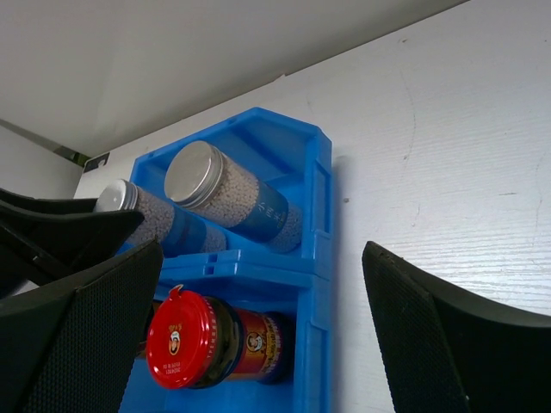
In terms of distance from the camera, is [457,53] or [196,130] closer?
[457,53]

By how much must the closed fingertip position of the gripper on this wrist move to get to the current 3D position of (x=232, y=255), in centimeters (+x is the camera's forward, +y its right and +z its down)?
(12.1, -2.8, 1.8)

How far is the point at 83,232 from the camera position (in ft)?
0.96

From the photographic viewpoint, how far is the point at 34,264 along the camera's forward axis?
274 mm

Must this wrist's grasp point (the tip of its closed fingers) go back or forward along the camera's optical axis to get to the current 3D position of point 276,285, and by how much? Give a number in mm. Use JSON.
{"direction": "forward", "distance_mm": 129}

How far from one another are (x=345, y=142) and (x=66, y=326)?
0.35 m

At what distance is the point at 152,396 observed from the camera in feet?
1.26

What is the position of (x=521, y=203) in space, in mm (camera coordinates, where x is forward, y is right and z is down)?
(264, 194, -6)

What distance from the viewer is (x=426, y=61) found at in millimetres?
365

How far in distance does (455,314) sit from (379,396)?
0.24 m

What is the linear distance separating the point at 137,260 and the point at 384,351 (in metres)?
0.10

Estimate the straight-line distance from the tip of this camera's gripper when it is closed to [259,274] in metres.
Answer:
0.12

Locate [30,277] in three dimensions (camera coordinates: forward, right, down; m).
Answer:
(0.275, -0.202, 0.054)

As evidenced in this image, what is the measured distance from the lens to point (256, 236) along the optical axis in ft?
1.08

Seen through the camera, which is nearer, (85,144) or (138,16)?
(138,16)

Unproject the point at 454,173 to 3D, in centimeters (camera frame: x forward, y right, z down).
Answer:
(30.3, 16.2, -3.5)

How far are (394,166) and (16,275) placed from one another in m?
0.35

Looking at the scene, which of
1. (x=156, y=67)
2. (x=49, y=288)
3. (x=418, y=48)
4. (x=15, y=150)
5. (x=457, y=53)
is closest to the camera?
(x=49, y=288)

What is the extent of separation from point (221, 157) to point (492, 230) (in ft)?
0.74

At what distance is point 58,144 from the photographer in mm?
812

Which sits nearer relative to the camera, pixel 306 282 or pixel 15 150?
pixel 306 282

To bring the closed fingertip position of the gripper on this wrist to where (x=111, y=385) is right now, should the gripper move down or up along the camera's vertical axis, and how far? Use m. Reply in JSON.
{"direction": "down", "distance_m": 0.039}

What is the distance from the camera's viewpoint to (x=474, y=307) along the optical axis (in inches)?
3.05

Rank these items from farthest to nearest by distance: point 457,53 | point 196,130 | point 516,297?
1. point 196,130
2. point 457,53
3. point 516,297

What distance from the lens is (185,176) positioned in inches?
10.72

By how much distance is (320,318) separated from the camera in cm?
28.1

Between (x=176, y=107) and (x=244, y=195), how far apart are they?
0.42m
